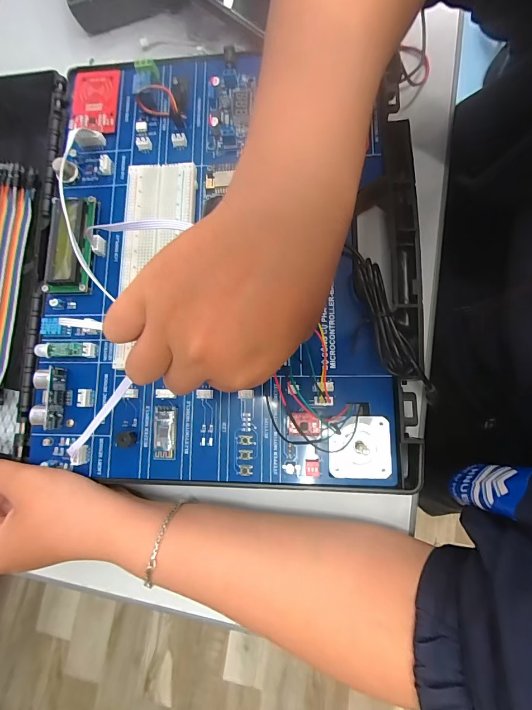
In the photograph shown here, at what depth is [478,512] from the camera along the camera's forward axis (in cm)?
21.7

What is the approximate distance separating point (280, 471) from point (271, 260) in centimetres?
15.5

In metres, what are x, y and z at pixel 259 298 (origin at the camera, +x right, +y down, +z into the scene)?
(-0.003, -0.024, 0.143)

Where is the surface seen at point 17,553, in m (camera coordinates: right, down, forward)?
(-0.157, 0.126, 0.213)

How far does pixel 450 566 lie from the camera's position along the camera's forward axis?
21.6 cm

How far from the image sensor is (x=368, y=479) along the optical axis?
0.23 meters

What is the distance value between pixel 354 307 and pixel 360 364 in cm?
4.2

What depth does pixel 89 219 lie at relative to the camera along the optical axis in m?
0.27

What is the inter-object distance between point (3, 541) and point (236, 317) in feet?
0.71

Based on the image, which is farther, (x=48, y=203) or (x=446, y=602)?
(x=48, y=203)

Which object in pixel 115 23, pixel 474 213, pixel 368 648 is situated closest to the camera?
pixel 368 648

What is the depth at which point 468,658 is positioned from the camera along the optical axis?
6.85 inches

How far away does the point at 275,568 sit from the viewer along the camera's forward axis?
0.21 meters

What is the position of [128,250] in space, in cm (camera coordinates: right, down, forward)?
(-10.7, -8.2, 26.2)

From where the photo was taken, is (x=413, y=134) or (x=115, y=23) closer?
(x=413, y=134)

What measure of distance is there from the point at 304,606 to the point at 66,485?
17.1cm

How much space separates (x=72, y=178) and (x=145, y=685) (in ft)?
3.47

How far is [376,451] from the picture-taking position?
0.23 metres

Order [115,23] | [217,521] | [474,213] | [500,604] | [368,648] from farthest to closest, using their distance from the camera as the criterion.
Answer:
[115,23], [474,213], [217,521], [368,648], [500,604]

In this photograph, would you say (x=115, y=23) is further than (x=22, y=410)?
Yes

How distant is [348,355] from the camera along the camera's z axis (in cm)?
24.5

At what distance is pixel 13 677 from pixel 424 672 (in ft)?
3.75

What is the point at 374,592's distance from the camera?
0.20 m
